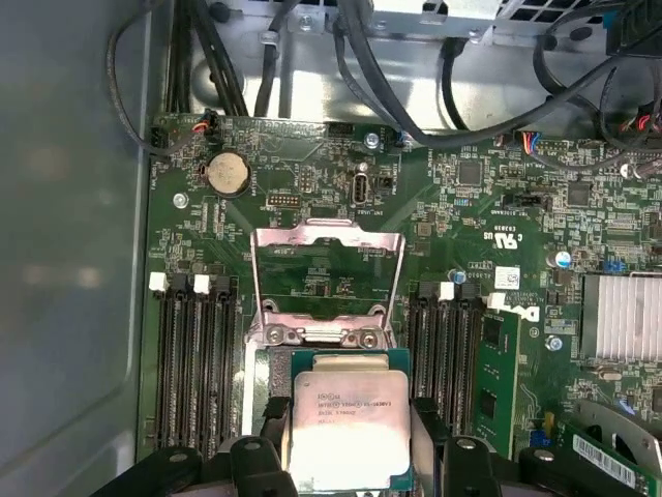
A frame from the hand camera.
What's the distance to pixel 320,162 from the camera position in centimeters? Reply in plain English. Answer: 20.8 cm from the camera.
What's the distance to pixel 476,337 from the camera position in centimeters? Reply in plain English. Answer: 20.3 cm from the camera.
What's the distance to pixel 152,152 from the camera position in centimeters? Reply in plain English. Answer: 19.1 cm from the camera.
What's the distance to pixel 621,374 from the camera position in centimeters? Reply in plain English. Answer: 21.2 cm from the camera.
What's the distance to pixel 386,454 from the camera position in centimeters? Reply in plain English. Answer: 15.0 cm from the camera.
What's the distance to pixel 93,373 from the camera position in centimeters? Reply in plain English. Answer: 16.6 cm from the camera.
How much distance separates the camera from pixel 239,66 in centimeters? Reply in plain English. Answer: It's roughly 22.3 cm from the lens.
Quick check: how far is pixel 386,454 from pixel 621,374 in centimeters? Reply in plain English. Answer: Best guess: 14.5 cm.
